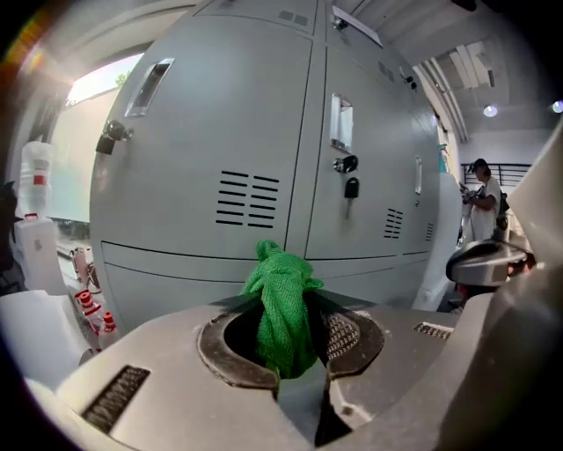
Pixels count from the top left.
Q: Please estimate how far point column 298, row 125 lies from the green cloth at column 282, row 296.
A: 0.191 metres
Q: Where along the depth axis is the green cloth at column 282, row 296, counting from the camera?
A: 0.084 metres
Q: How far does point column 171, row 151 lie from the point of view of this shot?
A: 0.110 metres
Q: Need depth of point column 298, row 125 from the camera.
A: 0.149 metres
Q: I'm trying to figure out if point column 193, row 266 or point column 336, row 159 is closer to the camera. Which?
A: point column 193, row 266
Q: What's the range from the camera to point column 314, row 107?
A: 0.152 metres
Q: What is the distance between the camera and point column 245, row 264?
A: 0.155 metres
